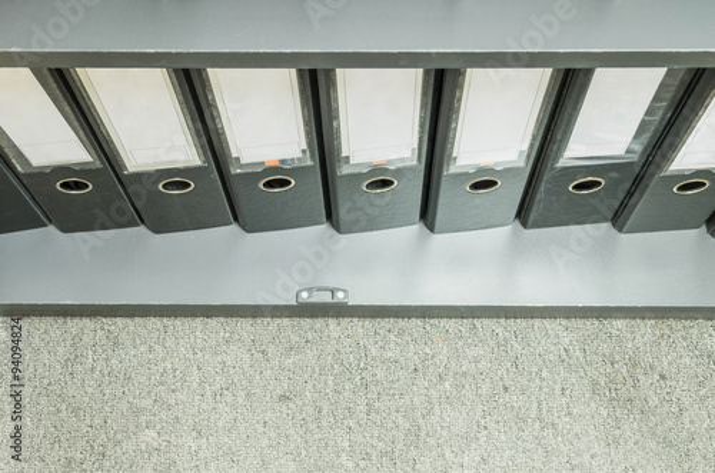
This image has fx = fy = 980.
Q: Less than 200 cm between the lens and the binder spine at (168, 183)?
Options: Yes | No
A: Yes
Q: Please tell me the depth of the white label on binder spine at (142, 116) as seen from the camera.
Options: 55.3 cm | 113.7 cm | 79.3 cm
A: 79.3 cm
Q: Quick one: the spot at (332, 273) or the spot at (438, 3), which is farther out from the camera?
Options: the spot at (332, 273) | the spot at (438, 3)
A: the spot at (332, 273)
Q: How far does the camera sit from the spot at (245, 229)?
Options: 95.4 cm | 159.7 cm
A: 95.4 cm
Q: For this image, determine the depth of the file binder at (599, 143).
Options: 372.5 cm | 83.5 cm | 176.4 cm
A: 83.5 cm
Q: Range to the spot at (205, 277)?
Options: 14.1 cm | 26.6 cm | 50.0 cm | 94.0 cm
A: 94.0 cm
